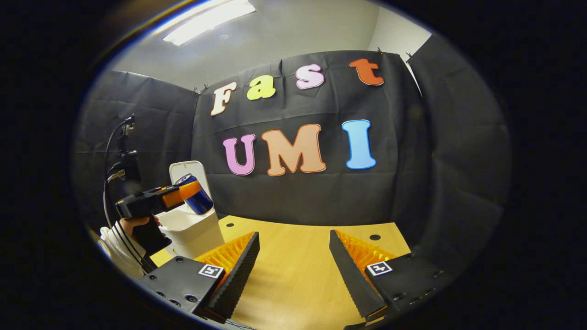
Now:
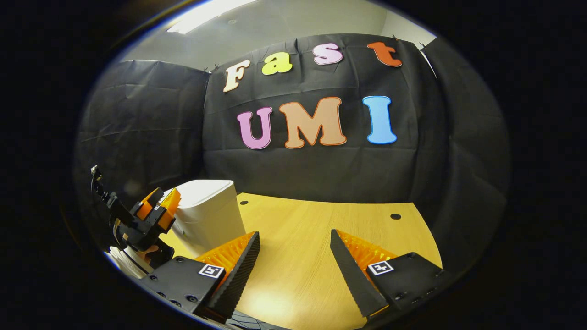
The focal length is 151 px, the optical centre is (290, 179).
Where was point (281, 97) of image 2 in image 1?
[264, 124]
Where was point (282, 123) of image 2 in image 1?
[264, 151]
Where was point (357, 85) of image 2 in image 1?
[337, 110]
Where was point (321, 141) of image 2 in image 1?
[301, 169]
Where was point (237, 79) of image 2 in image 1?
[224, 102]
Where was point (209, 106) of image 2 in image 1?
[197, 128]
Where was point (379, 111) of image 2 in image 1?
[358, 135]
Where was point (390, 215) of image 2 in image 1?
[370, 236]
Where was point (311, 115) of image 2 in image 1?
[291, 143]
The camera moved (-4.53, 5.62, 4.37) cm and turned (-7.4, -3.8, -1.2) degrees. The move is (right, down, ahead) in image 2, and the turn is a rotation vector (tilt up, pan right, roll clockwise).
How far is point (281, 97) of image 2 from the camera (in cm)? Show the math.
Match in image 1: (264, 124)
Lens distortion: too large to triangulate
Depth by eye ≈ 80.4 cm
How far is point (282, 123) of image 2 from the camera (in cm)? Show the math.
Match in image 1: (264, 151)
Lens distortion: too large to triangulate
Depth by eye ≈ 83.4 cm
